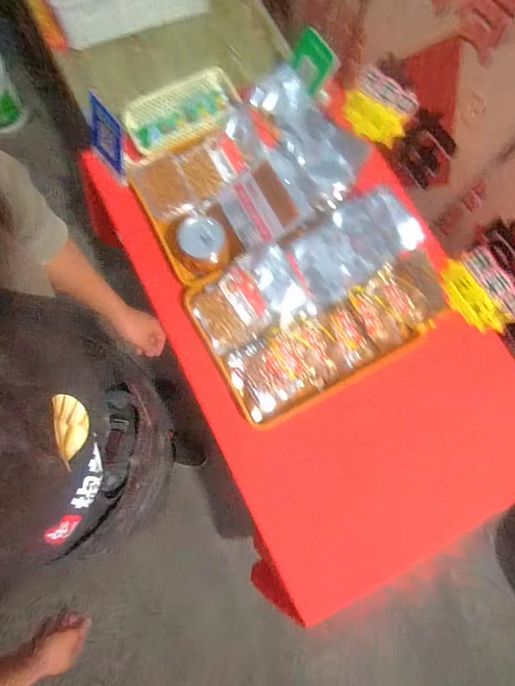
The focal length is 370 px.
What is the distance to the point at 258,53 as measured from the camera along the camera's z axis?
1.100 m

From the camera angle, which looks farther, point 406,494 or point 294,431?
point 294,431

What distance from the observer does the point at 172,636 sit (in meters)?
1.618

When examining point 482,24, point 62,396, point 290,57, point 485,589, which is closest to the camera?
point 62,396

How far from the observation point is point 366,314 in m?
0.808

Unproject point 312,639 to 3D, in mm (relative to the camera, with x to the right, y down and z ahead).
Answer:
(237, 1284, 1619)

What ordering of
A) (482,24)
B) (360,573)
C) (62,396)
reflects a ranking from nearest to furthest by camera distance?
(62,396) → (482,24) → (360,573)

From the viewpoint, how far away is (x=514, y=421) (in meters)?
0.902

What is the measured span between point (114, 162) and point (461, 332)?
0.987 metres

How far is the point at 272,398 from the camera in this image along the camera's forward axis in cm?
81.9

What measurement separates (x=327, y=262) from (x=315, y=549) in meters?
0.698

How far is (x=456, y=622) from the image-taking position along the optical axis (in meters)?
1.523

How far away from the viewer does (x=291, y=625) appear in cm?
165.8

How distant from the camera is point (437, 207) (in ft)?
3.309

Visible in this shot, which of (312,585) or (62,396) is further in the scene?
(312,585)

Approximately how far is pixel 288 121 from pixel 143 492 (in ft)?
2.773

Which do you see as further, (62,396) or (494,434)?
(494,434)

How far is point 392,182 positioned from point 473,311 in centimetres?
46.1

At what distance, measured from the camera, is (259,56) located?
1.100 m

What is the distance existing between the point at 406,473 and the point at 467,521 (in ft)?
0.531

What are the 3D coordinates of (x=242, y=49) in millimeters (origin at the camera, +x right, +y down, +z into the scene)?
(-43, -871, 1109)

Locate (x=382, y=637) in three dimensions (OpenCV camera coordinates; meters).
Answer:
(0.520, 1.226, 1.558)

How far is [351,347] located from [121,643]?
1625 millimetres
